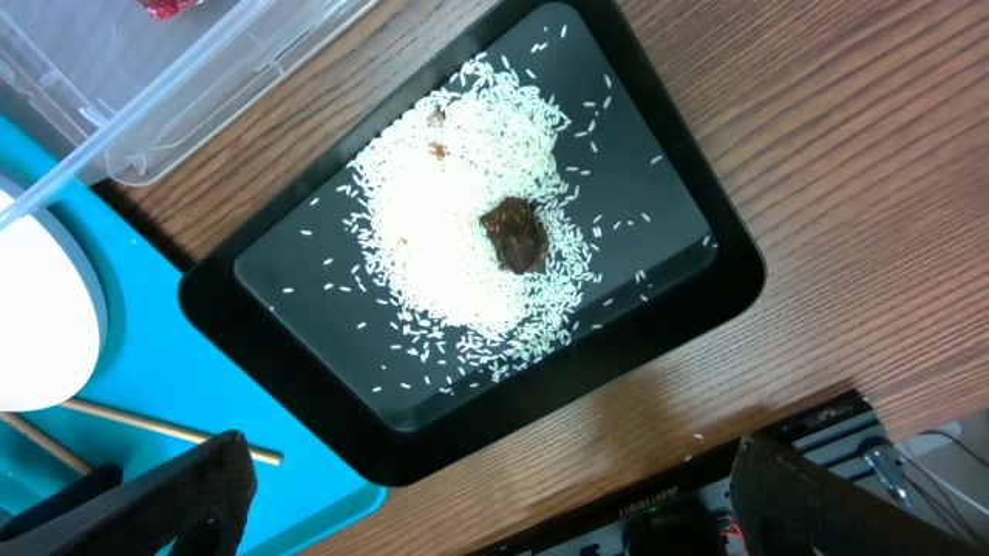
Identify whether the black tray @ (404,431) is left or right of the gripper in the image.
Left.

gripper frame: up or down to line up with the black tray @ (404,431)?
Down.

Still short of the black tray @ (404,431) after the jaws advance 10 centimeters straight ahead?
Yep.

